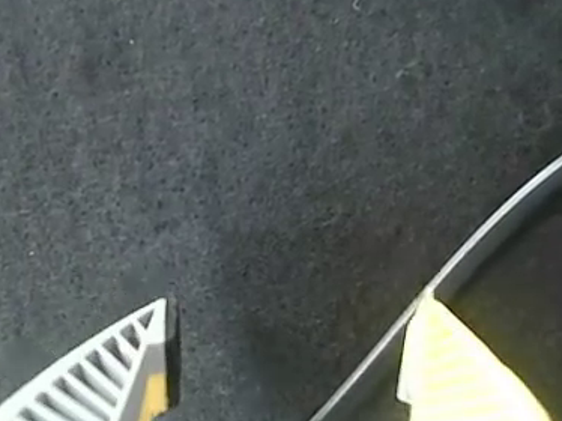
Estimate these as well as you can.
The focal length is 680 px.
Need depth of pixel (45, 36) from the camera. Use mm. About 141 millimetres.
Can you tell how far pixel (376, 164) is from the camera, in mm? About 129 millimetres.
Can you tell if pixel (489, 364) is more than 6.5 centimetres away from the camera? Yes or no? Yes.
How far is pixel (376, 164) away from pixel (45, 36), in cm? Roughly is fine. About 7 centimetres.
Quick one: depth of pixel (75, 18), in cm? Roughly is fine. About 14 centimetres.
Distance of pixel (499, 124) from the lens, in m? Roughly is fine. About 0.13 metres.
